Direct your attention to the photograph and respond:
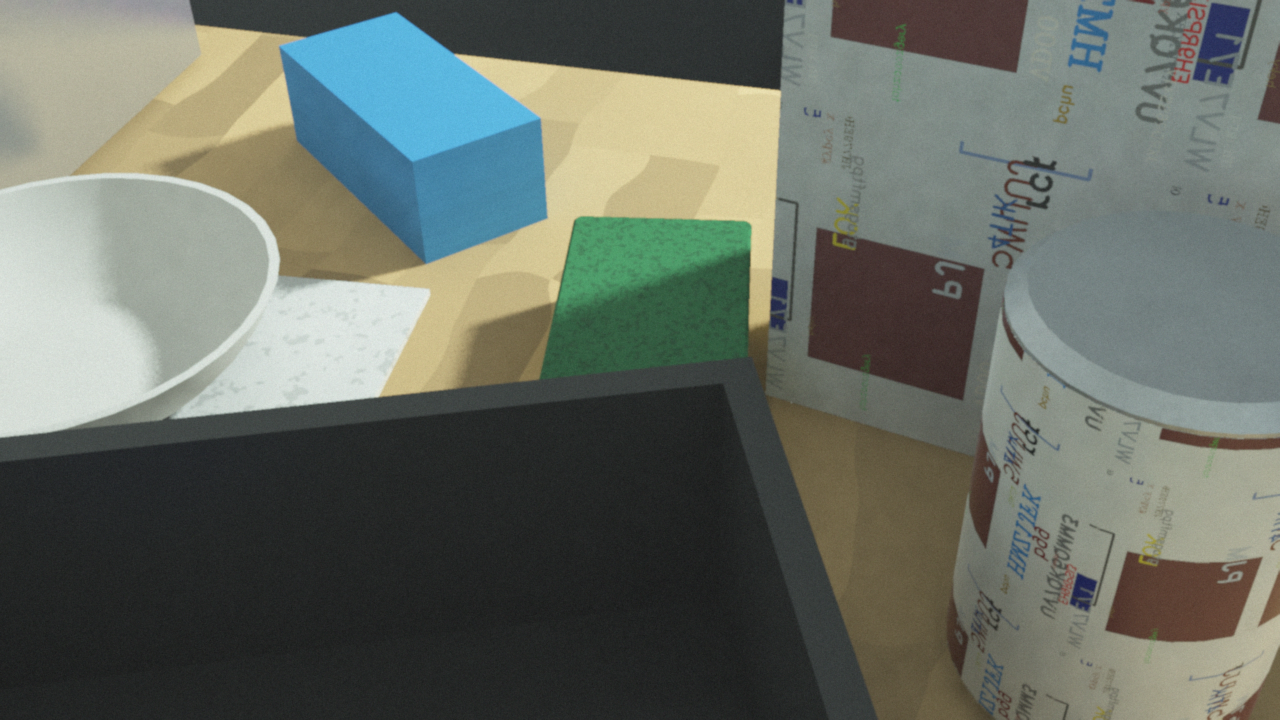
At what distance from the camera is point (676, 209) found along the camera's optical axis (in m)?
0.52

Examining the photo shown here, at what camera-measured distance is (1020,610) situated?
30.3 cm

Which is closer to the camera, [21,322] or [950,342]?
[950,342]

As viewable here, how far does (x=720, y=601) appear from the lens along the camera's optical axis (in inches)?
14.01

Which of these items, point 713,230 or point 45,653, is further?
point 713,230

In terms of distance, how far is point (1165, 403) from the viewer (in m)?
0.26

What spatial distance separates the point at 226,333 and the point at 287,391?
2.7 centimetres

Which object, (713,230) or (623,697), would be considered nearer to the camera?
(623,697)

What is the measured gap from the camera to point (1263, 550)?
27.3cm

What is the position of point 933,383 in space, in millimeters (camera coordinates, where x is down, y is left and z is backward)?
(7, -84, -396)

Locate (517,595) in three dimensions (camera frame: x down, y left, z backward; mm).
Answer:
(59, 31, -348)

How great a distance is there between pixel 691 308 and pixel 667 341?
0.058 feet

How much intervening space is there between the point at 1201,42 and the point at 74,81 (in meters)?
0.41

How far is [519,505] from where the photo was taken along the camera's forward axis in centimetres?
33.0

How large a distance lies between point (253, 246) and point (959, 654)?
252 mm

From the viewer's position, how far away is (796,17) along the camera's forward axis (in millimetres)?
351

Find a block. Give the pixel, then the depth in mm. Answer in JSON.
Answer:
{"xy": [416, 135], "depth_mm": 478}

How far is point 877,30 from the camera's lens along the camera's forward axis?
34.3 cm
